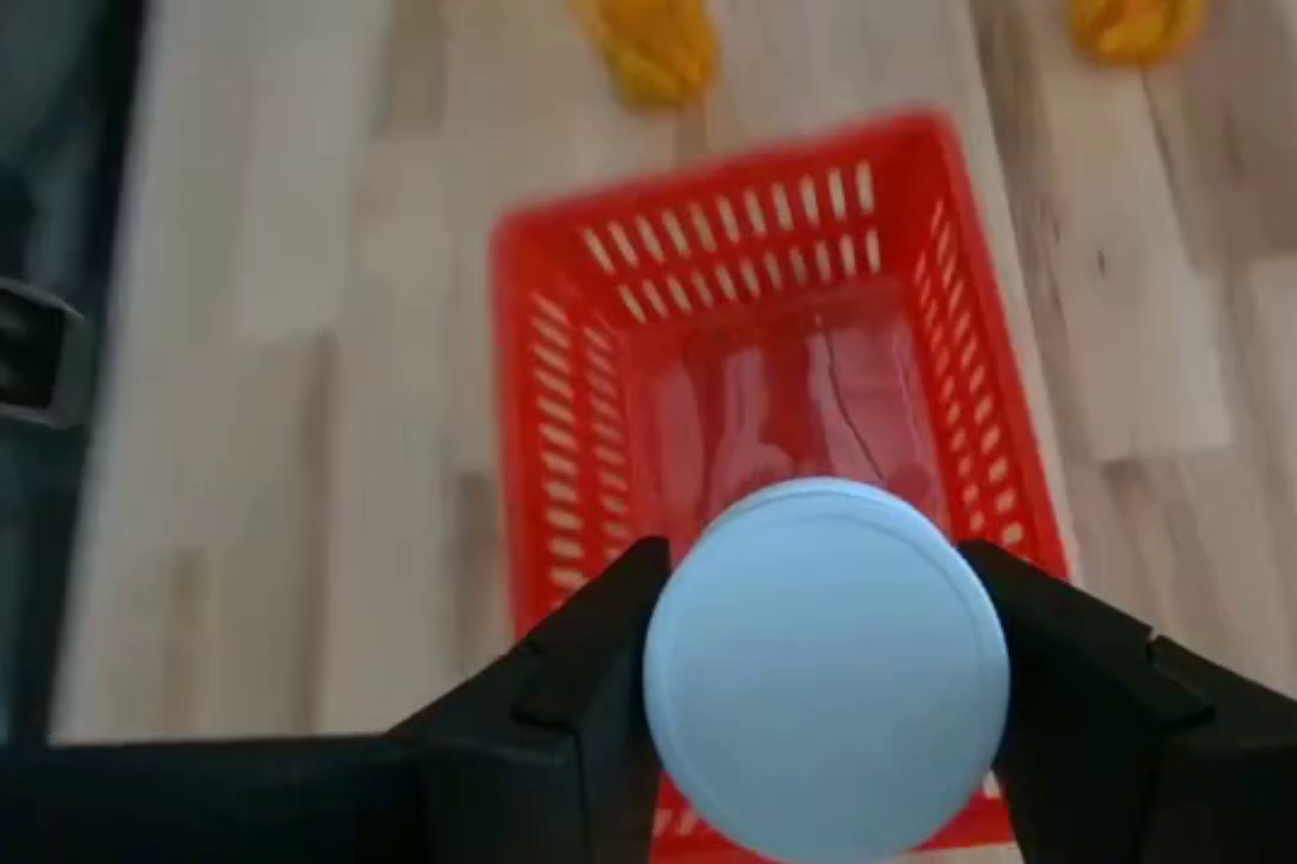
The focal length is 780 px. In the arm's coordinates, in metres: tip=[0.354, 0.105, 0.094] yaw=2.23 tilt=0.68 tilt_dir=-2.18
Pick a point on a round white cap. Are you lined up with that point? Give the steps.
Round white cap: at (826, 663)
Spot straight below the gripper: (829, 565)
Gap right in the image ≈ 0.004 m
Gap up in the image ≈ -0.013 m
Image right, in the arm's axes = (cos(yaw), sin(yaw)) = (cos(2.23), sin(2.23)) = (-0.612, 0.790)
Image up, in the arm's axes = (-sin(yaw), cos(yaw)) = (-0.790, -0.612)
Move = gap right × image right + gap up × image up = 0.004 × (-0.612, 0.790) + (-0.013) × (-0.790, -0.612) = (0.008, 0.011) m
Goal = tip + move = (0.354, 0.105) + (0.008, 0.011) = (0.362, 0.116) m
Distance to move = √(0.008² + 0.011²) = 0.014 m
Lined up (within 0.02 m)? 0.014 < 0.02, so yes
